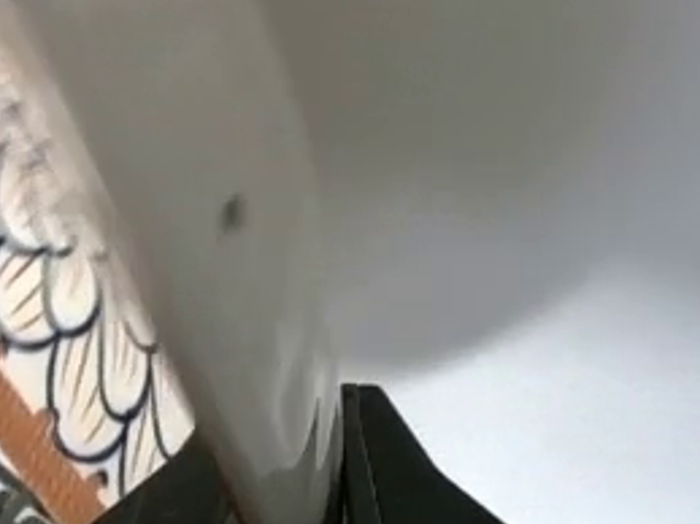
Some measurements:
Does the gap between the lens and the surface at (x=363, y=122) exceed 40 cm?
No.

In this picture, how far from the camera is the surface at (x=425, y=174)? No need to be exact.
The depth is 19 cm.

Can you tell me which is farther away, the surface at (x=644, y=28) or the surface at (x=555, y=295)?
The surface at (x=555, y=295) is the more distant one.

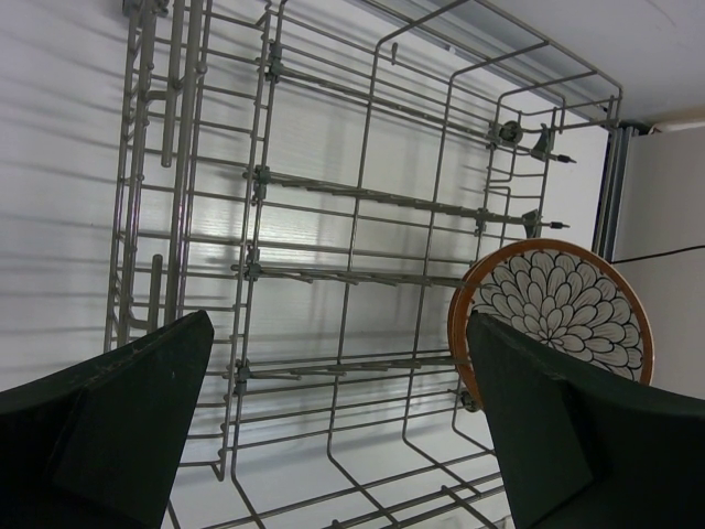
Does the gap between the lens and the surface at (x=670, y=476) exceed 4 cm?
Yes.

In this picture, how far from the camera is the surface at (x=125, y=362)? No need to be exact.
The depth is 10 cm.

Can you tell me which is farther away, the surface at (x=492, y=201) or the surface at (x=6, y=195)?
The surface at (x=492, y=201) is the more distant one.

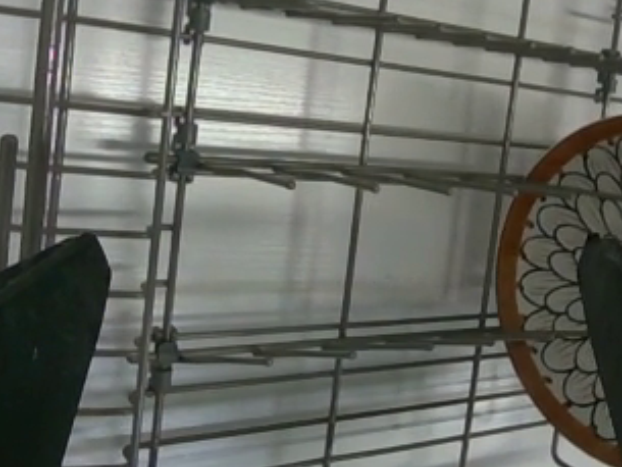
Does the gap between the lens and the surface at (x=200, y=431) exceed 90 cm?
No.

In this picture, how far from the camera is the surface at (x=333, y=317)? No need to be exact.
The depth is 51 cm.

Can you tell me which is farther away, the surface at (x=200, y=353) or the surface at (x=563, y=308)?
The surface at (x=563, y=308) is the more distant one.

